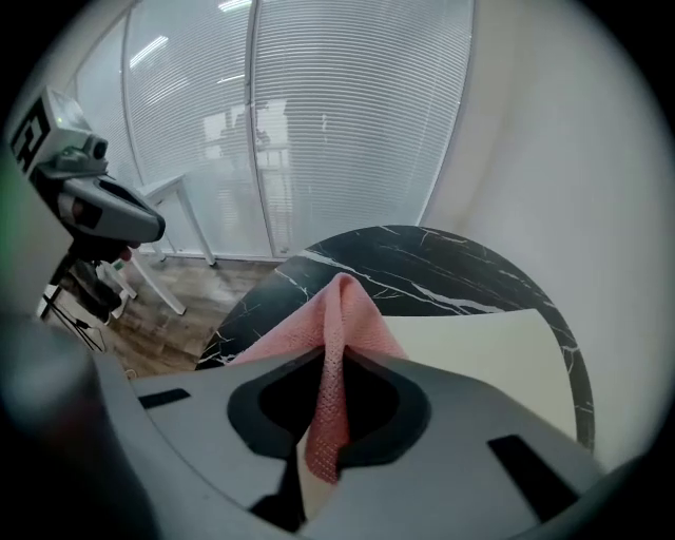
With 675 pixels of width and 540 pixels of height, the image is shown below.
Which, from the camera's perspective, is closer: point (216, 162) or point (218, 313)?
point (216, 162)

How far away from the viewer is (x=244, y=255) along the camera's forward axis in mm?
1216

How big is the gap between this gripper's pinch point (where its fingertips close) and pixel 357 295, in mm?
47

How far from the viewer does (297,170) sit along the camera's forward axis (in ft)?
2.660

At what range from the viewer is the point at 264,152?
727 mm

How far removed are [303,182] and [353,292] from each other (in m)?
0.925

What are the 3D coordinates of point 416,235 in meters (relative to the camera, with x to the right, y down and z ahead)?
(0.191, -0.079, 0.358)

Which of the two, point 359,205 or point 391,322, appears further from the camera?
point 359,205

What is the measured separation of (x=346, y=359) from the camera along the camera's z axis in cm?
9.1

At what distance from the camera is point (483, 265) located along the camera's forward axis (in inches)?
11.91

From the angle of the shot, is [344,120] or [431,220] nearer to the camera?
[344,120]

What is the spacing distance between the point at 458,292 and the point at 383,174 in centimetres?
83.2

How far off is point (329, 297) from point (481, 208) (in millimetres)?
1183

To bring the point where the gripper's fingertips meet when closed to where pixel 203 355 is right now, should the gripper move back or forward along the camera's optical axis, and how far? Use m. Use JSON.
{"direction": "forward", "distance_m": 0.033}

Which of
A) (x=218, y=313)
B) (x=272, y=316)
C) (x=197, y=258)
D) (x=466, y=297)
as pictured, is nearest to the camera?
(x=272, y=316)

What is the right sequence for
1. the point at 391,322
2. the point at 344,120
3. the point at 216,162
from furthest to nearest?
the point at 216,162 → the point at 344,120 → the point at 391,322

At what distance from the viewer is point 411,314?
0.674 ft

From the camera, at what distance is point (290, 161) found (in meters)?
0.775

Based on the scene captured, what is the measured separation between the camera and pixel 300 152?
0.741 meters

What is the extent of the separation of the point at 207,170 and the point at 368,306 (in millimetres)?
1226

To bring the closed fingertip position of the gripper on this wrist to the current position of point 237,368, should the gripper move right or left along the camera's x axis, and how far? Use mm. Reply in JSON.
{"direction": "left", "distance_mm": 43}

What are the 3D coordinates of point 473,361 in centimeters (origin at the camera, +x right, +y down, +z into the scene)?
(12.0, 8.2, 10.3)

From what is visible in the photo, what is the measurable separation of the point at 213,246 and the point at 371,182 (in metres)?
1.326

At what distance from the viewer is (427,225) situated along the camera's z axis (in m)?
1.018

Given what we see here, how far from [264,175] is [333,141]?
0.447m

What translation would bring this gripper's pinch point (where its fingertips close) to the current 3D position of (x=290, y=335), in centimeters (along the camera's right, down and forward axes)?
(-3.2, 0.3, 1.7)

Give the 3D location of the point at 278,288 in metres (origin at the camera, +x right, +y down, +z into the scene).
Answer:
(-0.084, 0.029, 0.221)
